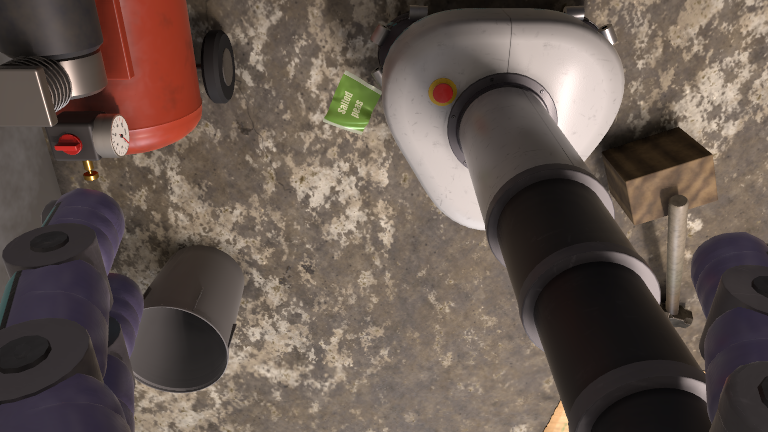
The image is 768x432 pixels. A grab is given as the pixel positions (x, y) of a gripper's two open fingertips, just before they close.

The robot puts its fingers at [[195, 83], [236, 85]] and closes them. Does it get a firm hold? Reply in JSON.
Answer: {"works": true}

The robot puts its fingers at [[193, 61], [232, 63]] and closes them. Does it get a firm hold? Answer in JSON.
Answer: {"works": true}

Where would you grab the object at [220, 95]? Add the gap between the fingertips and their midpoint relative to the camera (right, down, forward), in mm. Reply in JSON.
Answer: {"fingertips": [[192, 64], [233, 62]], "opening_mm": 77, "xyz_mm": [-322, -287, 1117]}

